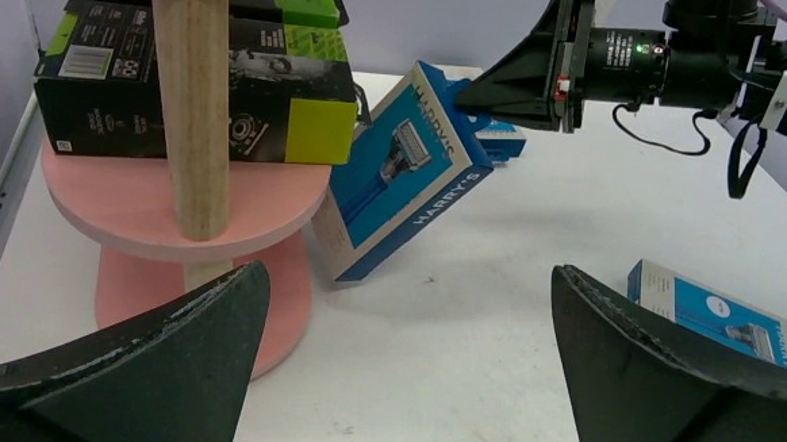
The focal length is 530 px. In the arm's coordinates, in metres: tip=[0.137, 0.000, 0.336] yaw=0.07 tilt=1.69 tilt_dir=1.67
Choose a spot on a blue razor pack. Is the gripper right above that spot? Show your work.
Blue razor pack: pixel (419, 158)
Where the gripper would land: below the image
Gap right in the image ≈ 0.033 m
Gap up in the image ≈ 0.251 m
Image right, in the arm's axes = (cos(yaw), sin(yaw)) = (cos(0.07), sin(0.07)) = (0.998, 0.070)
Image up, in the arm's axes = (-sin(yaw), cos(yaw)) = (-0.070, 0.998)
Move = gap right · image right + gap up · image up = 0.033 · (0.998, 0.070) + 0.251 · (-0.070, 0.998) = (0.015, 0.253) m
New position = tip + move = (0.137, 0.000) + (0.015, 0.253) = (0.152, 0.253) m
Length of the move = √(0.015² + 0.253²) = 0.253 m
Lined up (within 0.02 m)? 0.253 ≥ 0.02, so no
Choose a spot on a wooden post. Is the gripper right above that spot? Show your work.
Wooden post: pixel (191, 16)
Where the gripper would land: below the image
Gap right in the image ≈ -0.095 m
Gap up in the image ≈ 0.111 m
Image right, in the arm's axes = (cos(yaw), sin(yaw)) = (cos(0.07), sin(0.07)) = (0.998, 0.070)
Image up, in the arm's axes = (-sin(yaw), cos(yaw)) = (-0.070, 0.998)
Move = gap right · image right + gap up · image up = -0.095 · (0.998, 0.070) + 0.111 · (-0.070, 0.998) = (-0.103, 0.104) m
New position = tip + move = (0.137, 0.000) + (-0.103, 0.104) = (0.034, 0.104) m
Length of the move = √((-0.103)² + 0.104²) = 0.146 m
Lined up (within 0.02 m)? 0.146 ≥ 0.02, so no
